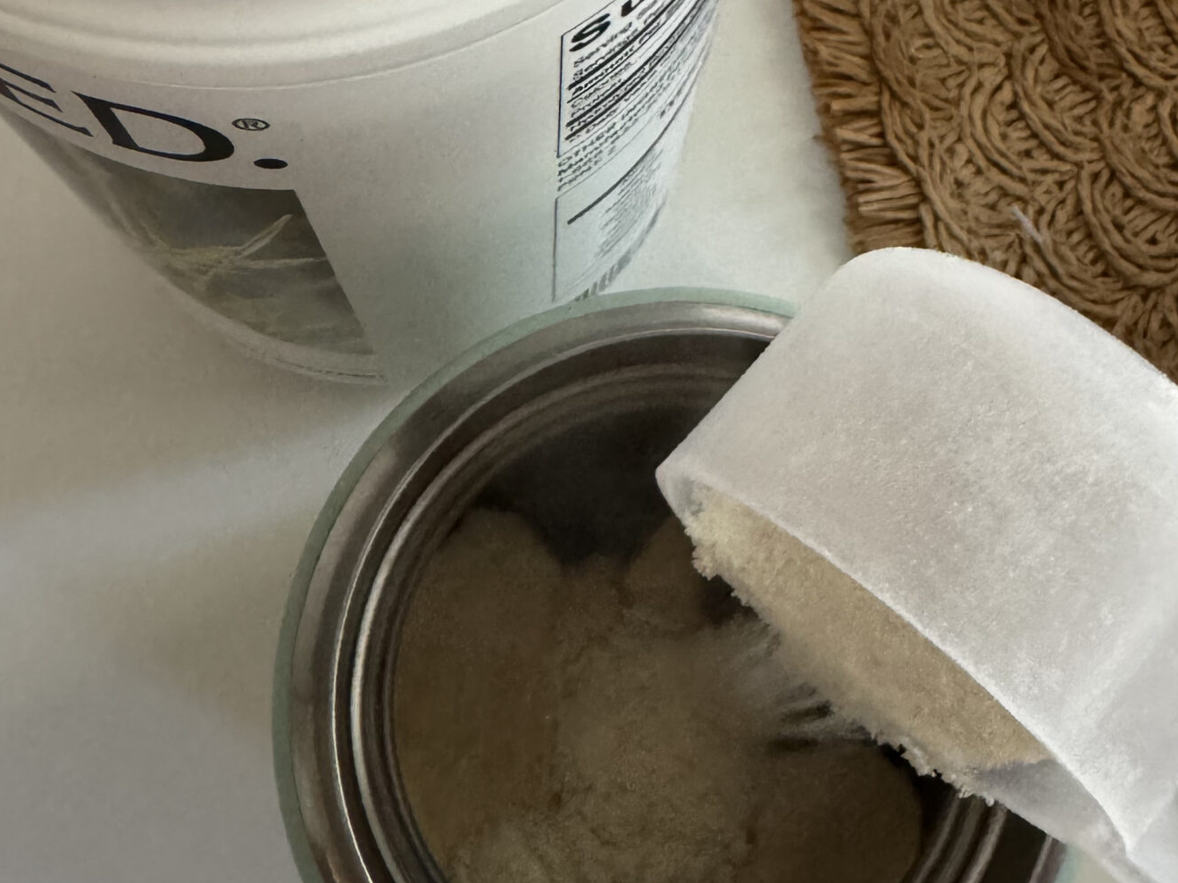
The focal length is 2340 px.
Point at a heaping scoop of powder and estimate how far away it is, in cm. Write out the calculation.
Pixel: (857, 648)
Opposite edges: (689, 511), (1004, 767)
Apparent size = √((1004 − 689)² + (767 − 511)²) = 406 px
Actual size ≈ 5.5 cm
Distance = focal length × actual size / apparent size = 2340 × 5.5 / 406 = 31.7 cm
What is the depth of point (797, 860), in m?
0.351
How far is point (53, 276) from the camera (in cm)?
43.1
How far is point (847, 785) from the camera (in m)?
0.353
